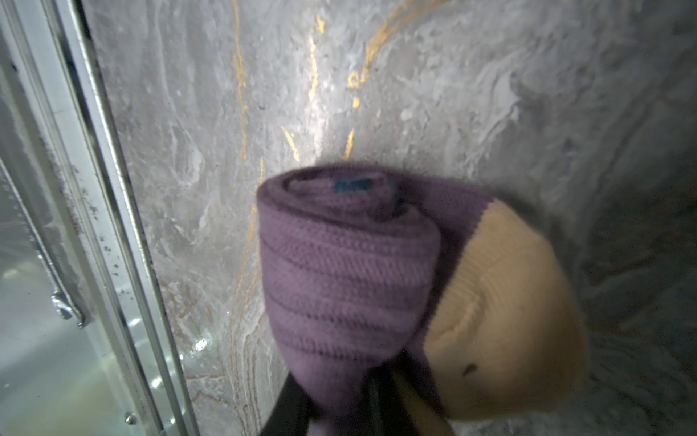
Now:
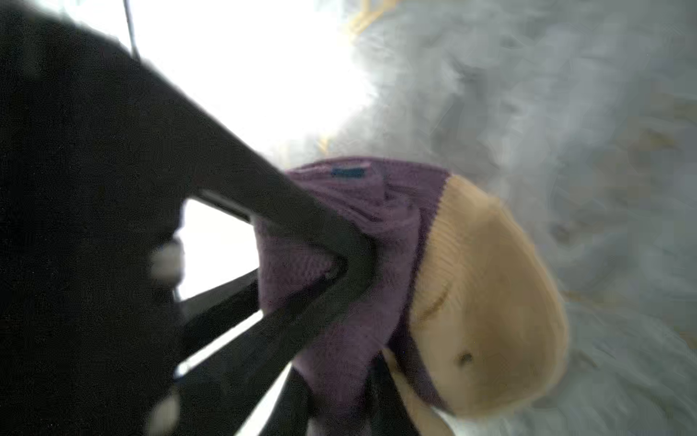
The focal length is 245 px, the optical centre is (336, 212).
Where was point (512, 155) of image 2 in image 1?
[560, 191]
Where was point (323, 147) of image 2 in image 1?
[346, 159]
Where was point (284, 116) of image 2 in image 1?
[297, 117]
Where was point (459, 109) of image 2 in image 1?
[511, 136]
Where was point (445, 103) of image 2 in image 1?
[496, 127]
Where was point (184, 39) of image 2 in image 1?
out of view
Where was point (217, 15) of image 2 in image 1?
out of view
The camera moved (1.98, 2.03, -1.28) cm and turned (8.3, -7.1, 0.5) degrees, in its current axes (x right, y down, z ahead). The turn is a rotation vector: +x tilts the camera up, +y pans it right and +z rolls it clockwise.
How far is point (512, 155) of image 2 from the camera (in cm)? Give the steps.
In image 1: (560, 191)
Lens distortion: small
Without the rotation = (560, 191) rotated by (-8.3, 7.1, -0.5) degrees = (622, 224)
Shift in x = 622 − 512 = 110 px
Pixels from centre = 622 − 336 = 286 px
Depth = (focal length × move right − pixels from centre × move ahead) / shift = (245 × 1.98 − 286 × (-1.28)) / 110 = (485.1 − (-366.08)) / 110 = 851.18 / 110 = 7.7 cm
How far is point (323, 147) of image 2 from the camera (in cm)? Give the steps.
In image 1: (346, 159)
Lens distortion: small
Without the rotation = (346, 159) rotated by (-8.3, 7.1, -0.5) degrees = (376, 195)
Shift in x = 376 − 323 = 53 px
Pixels from centre = 376 − 336 = 40 px
Depth = (focal length × move right − pixels from centre × move ahead) / shift = (245 × 1.98 − 40 × (-1.28)) / 53 = (485.1 − (-51.2)) / 53 = 536.3 / 53 = 10.1 cm
